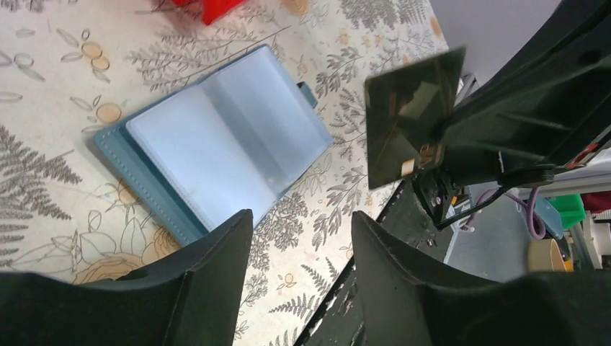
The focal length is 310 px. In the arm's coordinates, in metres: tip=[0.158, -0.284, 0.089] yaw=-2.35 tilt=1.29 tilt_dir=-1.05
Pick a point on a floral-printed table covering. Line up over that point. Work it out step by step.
Floral-printed table covering: at (96, 55)
Where the gripper would land: (223, 231)
Error right in the picture ≈ -0.089 m
Error up in the picture ≈ 0.090 m
Picture right, in the arm's axes = (cos(yaw), sin(yaw)) = (cos(-2.35), sin(-2.35)) = (-0.703, -0.711)
Picture up, in the arm's axes = (-sin(yaw), cos(yaw)) = (0.711, -0.703)
Move = error right × picture right + error up × picture up = -0.089 × (-0.703, -0.711) + 0.090 × (0.711, -0.703) = (0.127, 0.000) m
New position = tip + move = (0.158, -0.284) + (0.127, 0.000) = (0.285, -0.284) m
Length of the move = √(0.127² + 0.000²) = 0.127 m
Lined up before the move (within 0.02 m)? 0.127 ≥ 0.02, so no
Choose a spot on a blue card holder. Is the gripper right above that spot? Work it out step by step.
Blue card holder: at (115, 142)
Where the gripper would land: (223, 231)
Error right in the picture ≈ -0.073 m
Error up in the picture ≈ 0.039 m
Picture right, in the arm's axes = (cos(yaw), sin(yaw)) = (cos(-2.35), sin(-2.35)) = (-0.703, -0.711)
Picture up, in the arm's axes = (-sin(yaw), cos(yaw)) = (0.711, -0.703)
Move = error right × picture right + error up × picture up = -0.073 × (-0.703, -0.711) + 0.039 × (0.711, -0.703) = (0.079, 0.024) m
New position = tip + move = (0.158, -0.284) + (0.079, 0.024) = (0.237, -0.260) m
Length of the move = √(0.079² + 0.024²) = 0.083 m
Lined up (within 0.02 m)? 0.083 ≥ 0.02, so no
